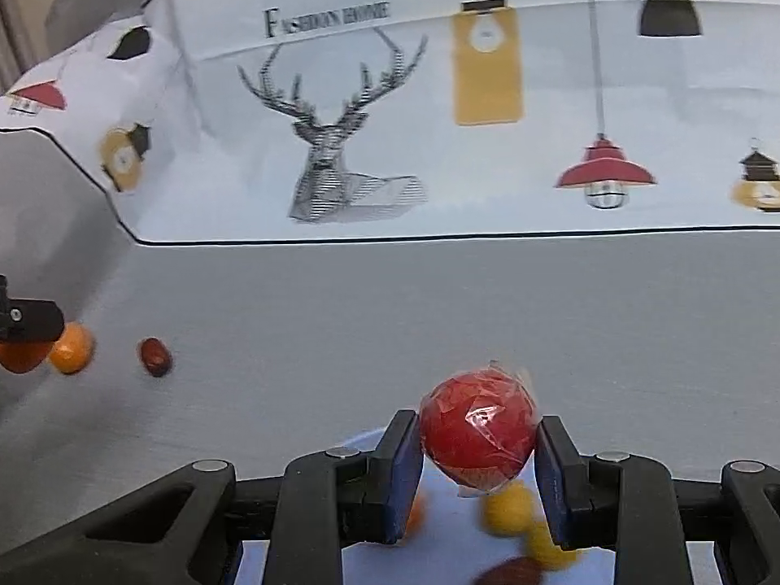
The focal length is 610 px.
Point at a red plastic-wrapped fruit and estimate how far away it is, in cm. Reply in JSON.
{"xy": [477, 421], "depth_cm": 13.2}
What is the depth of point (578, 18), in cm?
49.7
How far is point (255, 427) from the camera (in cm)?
34.6
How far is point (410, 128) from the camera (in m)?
0.535
